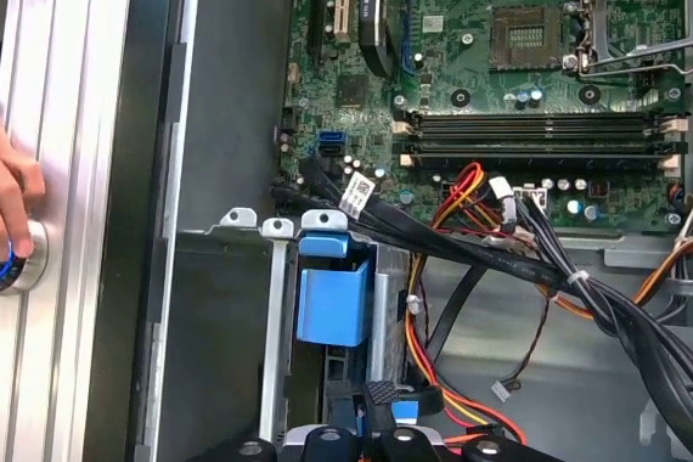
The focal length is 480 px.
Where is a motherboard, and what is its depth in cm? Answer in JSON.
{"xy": [523, 49], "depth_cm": 29.7}
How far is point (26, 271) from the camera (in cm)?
39.3
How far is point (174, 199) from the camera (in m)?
0.182
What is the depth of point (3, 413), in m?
0.402
